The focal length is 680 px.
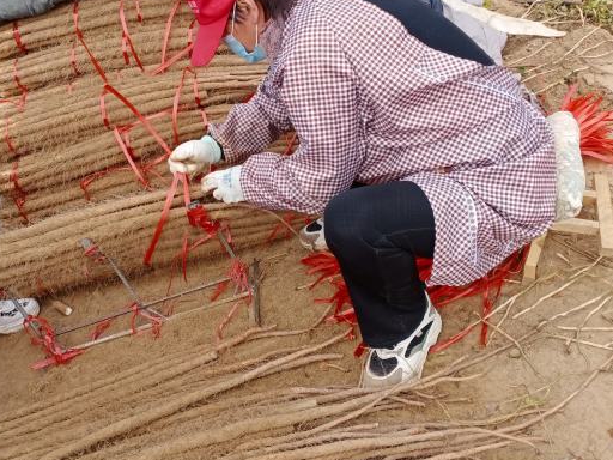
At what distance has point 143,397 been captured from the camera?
2476 mm

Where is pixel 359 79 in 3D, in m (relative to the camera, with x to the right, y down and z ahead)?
(0.16, -0.46, 2.10)

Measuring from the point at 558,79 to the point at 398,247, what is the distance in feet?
6.40

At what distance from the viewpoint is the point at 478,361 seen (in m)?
2.49

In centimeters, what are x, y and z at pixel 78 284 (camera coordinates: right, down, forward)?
(-108, 26, 318)

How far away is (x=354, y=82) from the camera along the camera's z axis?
2.10 metres

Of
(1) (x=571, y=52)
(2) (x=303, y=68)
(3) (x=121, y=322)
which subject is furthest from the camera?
(1) (x=571, y=52)

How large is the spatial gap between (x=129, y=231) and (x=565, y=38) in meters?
2.69

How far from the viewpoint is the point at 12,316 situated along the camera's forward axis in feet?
10.3

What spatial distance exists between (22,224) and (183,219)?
89cm

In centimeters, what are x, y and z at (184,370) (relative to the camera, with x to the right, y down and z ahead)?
(-46, 53, 255)

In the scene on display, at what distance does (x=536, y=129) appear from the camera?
2336mm

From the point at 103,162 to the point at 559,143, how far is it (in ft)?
6.31

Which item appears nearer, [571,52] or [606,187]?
[606,187]

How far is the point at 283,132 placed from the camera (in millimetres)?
2855

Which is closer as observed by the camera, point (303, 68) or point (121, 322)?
point (303, 68)

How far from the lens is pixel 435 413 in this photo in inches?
93.7

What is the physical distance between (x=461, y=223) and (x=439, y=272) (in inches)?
7.5

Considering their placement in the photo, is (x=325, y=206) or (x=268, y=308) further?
(x=268, y=308)

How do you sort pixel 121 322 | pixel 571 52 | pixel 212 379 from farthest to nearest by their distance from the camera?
pixel 571 52 → pixel 121 322 → pixel 212 379

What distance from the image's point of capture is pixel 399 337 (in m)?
2.45

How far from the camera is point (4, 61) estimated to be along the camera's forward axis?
3.38 meters

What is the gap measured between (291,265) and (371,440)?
1.13m
